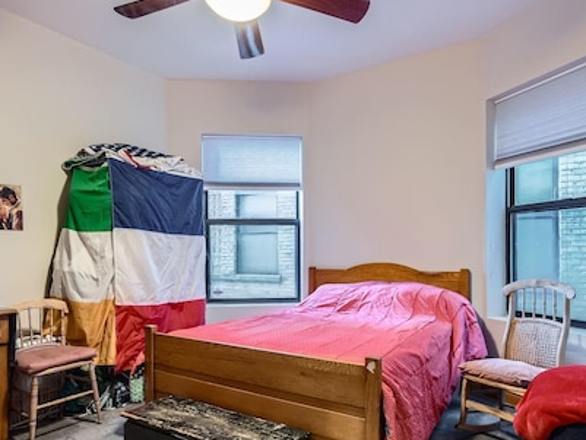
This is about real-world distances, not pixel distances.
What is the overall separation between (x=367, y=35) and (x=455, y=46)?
79 cm

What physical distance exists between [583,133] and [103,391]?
370 cm

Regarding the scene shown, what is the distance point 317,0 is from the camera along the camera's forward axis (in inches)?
84.8

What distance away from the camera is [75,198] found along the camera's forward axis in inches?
119

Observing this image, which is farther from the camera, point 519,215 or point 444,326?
point 519,215

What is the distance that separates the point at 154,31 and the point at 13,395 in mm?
2762

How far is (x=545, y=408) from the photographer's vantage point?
1.56 m

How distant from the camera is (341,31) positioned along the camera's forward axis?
3.29 metres

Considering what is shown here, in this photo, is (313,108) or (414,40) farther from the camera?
(313,108)

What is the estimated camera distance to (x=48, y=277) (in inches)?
120

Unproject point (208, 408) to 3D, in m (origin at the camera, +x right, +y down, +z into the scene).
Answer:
(-0.42, 0.92, 1.93)

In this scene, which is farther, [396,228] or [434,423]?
[396,228]

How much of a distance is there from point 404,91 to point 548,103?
1170 mm

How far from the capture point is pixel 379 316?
304 cm

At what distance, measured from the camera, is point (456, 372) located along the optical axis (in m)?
2.73

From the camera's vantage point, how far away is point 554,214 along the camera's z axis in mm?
3048

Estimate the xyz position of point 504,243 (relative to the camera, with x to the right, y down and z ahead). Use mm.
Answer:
(1710, 201, 3399)

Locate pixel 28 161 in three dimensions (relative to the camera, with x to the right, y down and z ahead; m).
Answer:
(-1.94, -0.42, 2.99)

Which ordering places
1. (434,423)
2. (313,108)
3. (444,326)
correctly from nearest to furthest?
(434,423), (444,326), (313,108)

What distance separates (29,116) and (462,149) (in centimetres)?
335

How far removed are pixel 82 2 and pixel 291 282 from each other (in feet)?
9.60

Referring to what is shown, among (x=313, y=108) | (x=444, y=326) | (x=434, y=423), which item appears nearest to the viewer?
(x=434, y=423)

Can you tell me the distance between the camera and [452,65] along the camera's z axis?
3608mm
